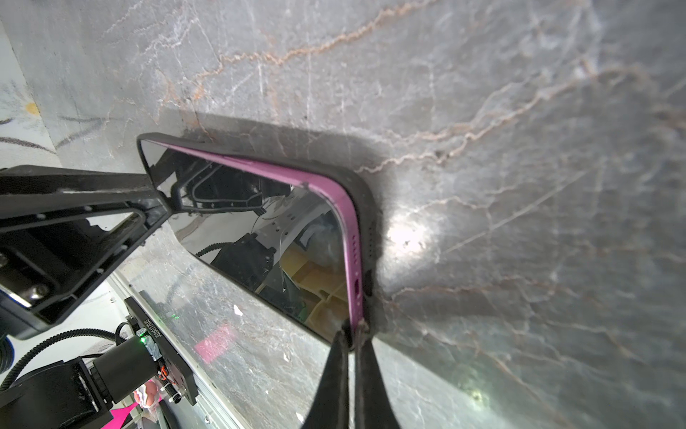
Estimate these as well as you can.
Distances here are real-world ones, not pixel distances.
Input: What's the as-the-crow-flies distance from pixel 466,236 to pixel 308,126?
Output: Around 6.1 cm, point to point.
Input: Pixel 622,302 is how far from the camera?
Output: It's 5.3 cm away.
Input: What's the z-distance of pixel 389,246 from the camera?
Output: Maybe 8.4 cm.
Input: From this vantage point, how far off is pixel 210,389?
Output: It's about 30.5 cm away.
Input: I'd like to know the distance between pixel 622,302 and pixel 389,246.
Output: Just about 5.6 cm.
